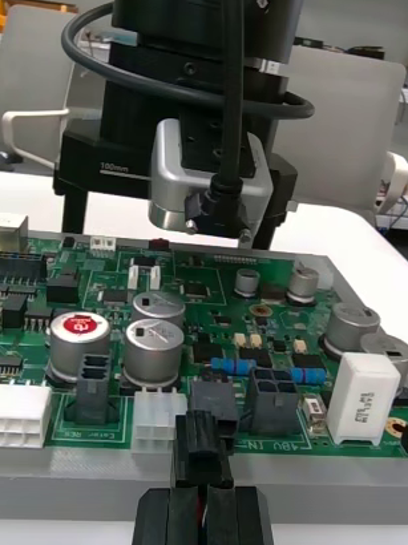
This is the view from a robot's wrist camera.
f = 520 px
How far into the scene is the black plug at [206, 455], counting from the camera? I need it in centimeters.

11.6 cm

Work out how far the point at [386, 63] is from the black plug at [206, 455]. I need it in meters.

1.869 m

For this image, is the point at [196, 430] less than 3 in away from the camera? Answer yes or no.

No

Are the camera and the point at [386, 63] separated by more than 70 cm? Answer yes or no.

Yes

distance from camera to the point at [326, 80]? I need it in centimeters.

170.5 cm

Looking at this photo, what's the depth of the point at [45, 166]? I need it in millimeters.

1674 mm

